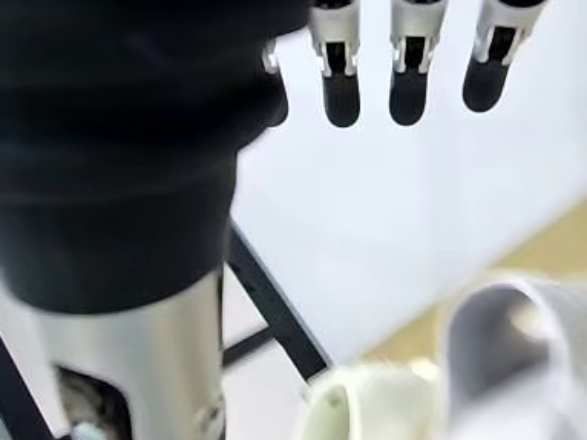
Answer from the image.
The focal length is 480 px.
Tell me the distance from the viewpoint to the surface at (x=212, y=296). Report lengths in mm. 73 millimetres or so.
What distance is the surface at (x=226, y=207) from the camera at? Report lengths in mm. Roughly 71 millimetres.
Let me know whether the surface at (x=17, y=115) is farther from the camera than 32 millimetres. yes
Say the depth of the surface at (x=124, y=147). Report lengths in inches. Roughly 2.1 inches from the viewpoint.
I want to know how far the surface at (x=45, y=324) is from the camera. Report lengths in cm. It's 6.7 centimetres away.
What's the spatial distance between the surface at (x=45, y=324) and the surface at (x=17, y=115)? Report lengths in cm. Close to 3.0 centimetres.
